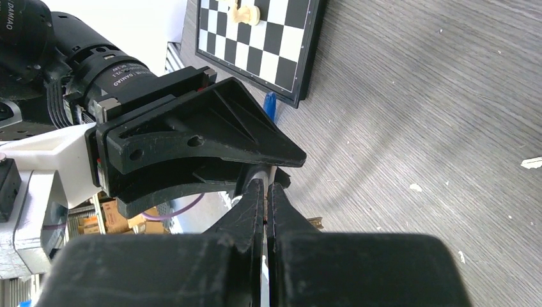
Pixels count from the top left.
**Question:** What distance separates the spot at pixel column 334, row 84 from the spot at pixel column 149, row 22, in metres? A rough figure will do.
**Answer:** 0.57 metres

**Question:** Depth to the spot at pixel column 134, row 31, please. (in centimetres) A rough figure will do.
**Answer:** 66 centimetres

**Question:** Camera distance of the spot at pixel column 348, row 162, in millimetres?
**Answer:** 307 millimetres

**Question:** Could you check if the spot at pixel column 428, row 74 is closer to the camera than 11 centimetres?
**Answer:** no

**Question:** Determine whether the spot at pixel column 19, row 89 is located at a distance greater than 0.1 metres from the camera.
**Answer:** yes

